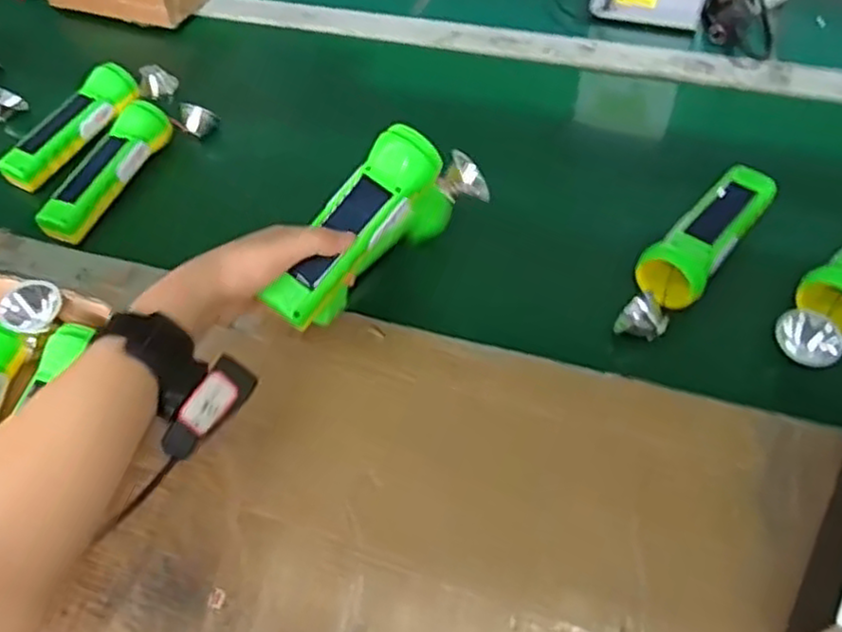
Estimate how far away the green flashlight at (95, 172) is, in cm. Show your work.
Edges: (162, 109), (49, 238)
Actual size: about 17.0 cm
Size in the image = sqrt((162 - 49)^2 + (238 - 109)^2) = 171 px
Focal length: about 700 px
Distance = focal length * actual size / size in the image = 700 * 17.0 / 171 = 69.6 cm
